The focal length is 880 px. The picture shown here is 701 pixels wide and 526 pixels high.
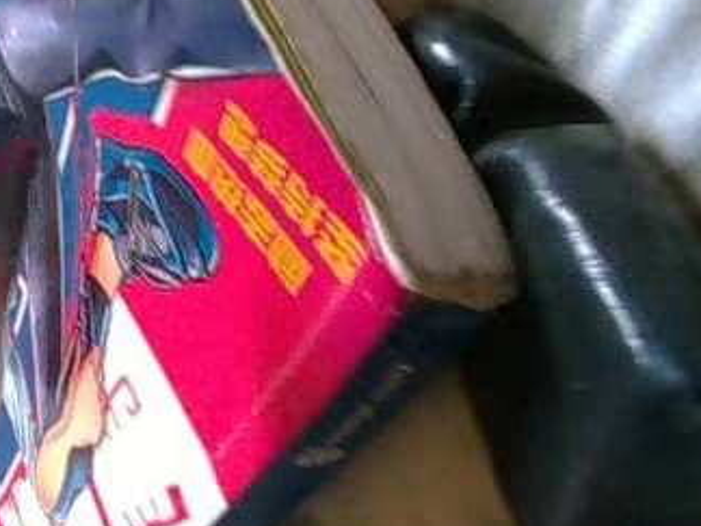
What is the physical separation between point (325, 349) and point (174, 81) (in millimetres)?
39

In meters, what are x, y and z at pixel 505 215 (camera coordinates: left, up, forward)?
(-0.012, 0.004, 0.074)

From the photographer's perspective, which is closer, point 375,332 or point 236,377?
point 375,332

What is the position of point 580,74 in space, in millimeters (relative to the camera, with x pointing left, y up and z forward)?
(-22, 19, 88)

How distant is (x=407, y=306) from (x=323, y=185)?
14 millimetres

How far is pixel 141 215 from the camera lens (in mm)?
108

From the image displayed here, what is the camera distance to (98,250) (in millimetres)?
122

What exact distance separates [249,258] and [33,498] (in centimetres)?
10.6

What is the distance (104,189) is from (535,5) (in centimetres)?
6.2

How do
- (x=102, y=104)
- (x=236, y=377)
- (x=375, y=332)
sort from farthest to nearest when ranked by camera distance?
(x=102, y=104), (x=236, y=377), (x=375, y=332)

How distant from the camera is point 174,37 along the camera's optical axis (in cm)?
9.5

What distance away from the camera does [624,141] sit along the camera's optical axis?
81 millimetres

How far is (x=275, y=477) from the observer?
0.09 m

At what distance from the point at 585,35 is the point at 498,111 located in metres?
0.01

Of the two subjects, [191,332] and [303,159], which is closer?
[303,159]

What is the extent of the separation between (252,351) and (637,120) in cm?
4.3

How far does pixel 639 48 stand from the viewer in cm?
8.3

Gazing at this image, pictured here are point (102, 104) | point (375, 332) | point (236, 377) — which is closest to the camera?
point (375, 332)

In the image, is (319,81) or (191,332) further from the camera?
(191,332)

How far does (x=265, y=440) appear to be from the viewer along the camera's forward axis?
0.09m

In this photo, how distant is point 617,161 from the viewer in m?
0.07

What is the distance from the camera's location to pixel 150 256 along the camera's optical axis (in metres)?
0.11

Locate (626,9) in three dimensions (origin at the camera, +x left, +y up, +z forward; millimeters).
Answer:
(-25, 24, 83)
